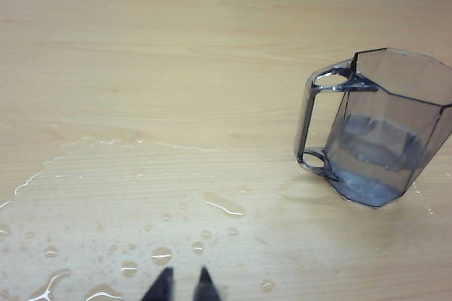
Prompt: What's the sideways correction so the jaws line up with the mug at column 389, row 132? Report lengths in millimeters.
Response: Right: 122 mm

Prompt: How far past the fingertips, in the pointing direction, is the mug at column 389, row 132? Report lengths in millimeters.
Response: Roughly 149 mm

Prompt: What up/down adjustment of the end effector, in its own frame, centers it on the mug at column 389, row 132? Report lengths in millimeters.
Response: Down: 32 mm

